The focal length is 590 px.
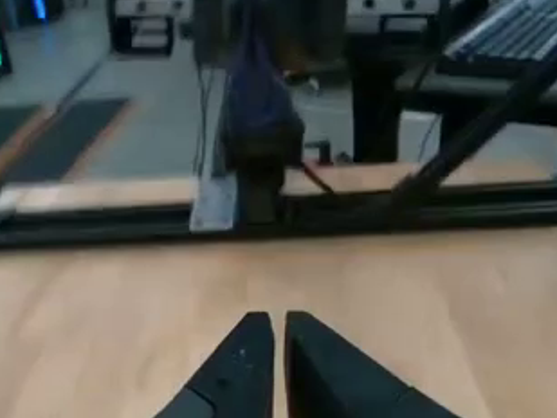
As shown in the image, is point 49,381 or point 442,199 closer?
point 49,381

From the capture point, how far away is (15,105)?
12.619 ft

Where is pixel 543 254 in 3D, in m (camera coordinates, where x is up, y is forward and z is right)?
(-0.048, 0.618, 0.268)

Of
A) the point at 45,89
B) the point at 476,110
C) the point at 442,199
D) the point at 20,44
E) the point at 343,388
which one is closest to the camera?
the point at 343,388

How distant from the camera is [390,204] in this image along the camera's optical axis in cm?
66.9

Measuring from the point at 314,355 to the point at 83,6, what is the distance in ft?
22.105

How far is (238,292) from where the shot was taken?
58.5cm

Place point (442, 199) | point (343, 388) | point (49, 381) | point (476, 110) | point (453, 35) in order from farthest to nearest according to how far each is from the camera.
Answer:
point (453, 35)
point (476, 110)
point (442, 199)
point (49, 381)
point (343, 388)

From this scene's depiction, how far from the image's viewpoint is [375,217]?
26.30 inches

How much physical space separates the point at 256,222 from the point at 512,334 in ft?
0.942

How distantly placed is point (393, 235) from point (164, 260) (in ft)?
0.839

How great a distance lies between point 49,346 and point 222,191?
0.285 metres

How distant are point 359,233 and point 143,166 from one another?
236.7cm

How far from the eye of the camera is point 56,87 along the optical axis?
4.131m

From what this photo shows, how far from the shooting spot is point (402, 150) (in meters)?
0.924

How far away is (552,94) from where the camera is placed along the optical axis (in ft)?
2.745

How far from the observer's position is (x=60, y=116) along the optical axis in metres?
3.600

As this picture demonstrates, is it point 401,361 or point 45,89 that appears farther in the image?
point 45,89

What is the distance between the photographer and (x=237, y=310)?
55.9 cm

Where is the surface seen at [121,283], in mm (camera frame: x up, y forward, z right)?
(-80, 607, -168)

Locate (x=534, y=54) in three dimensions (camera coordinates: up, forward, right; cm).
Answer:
(21.6, 87.4, 35.8)

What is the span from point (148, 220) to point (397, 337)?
0.332 meters

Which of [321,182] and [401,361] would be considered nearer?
[401,361]
